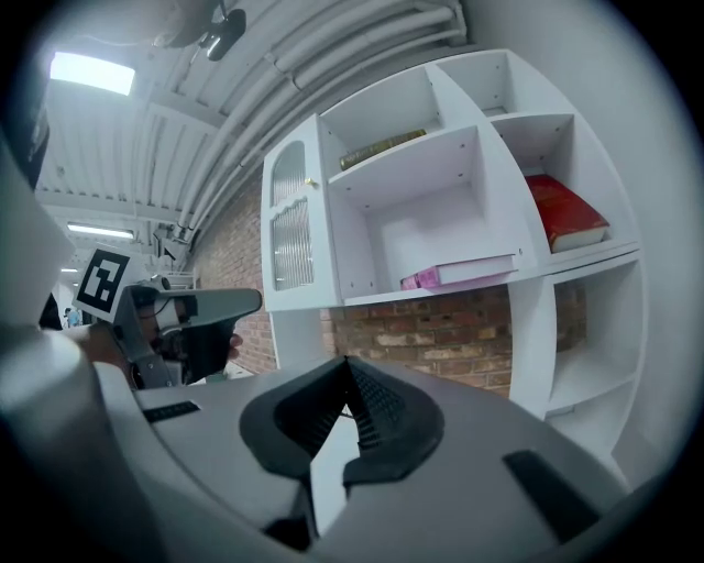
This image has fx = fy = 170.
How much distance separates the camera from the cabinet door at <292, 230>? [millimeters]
475 millimeters
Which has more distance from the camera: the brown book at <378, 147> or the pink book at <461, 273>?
the brown book
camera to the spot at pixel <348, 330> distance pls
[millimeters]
723 millimeters
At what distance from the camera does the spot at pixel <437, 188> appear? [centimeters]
47.3 centimeters
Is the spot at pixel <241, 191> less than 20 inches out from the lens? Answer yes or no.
no
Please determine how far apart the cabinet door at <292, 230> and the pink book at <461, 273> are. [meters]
0.444 meters
